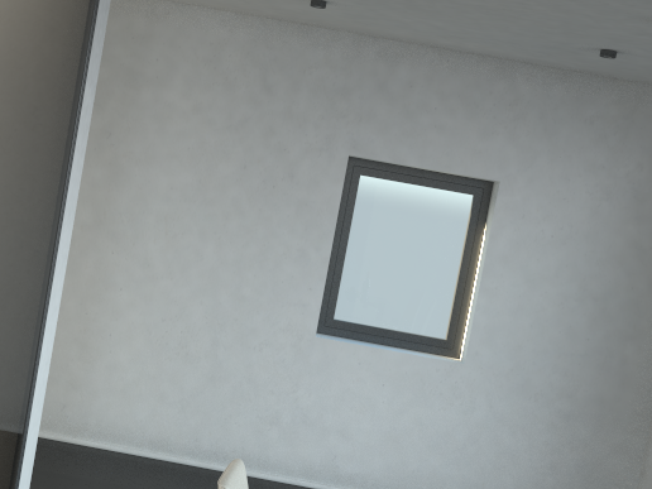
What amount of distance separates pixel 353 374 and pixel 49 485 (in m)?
1.95

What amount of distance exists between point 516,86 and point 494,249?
96cm

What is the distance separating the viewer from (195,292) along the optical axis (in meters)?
6.67

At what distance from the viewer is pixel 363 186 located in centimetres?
689

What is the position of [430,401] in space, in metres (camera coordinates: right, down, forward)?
(0.62, 0.94, 6.74)

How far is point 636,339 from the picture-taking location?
6.77m

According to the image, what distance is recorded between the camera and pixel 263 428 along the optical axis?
6718 millimetres

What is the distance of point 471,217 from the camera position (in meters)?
6.90

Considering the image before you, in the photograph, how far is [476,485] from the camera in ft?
22.2

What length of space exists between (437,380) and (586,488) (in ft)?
3.60

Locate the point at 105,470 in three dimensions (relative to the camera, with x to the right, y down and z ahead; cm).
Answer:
(-124, 127, 621)

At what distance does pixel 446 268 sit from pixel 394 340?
543 millimetres

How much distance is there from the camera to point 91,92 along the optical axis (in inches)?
190

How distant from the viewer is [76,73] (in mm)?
4466

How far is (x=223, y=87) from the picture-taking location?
662cm

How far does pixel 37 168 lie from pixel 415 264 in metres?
3.30

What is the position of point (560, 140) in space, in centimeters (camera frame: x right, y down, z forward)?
(136, -60, 670)

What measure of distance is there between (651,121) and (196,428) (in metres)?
3.23
